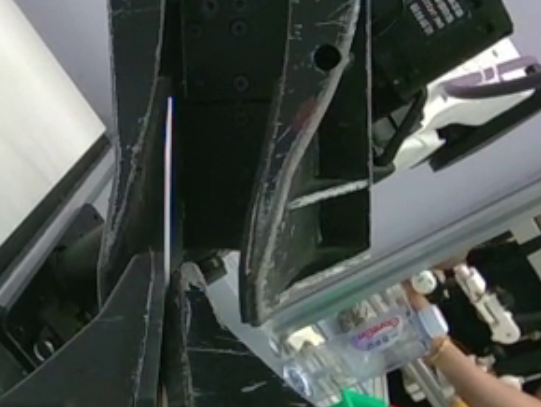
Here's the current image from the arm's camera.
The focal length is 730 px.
does the spot at [21, 109] sit closer to the lens than the spot at [469, 204] does
Return a boolean. true
The spot at [469, 204] from the spot at [185, 368], distance, in m? Roughly 0.785 meters in a straight line.
How far is the spot at [75, 385] from where the picture was taken, in m? 0.081 meters from the camera.
What's the straight distance from the spot at [23, 163] over to the spot at [21, 109], in m? 0.067 meters or so.
Compute the depth of the spot at [185, 368] in camera coordinates. Answer in m. Close to 0.089 meters.
Range to the spot at [394, 94], in m? Roughly 0.309 meters from the viewpoint.
please estimate depth for the spot at [51, 60]
Answer in m. Around 0.722 meters.
Under 0.4 meters from the camera, the spot at [23, 163]? Return a boolean. false
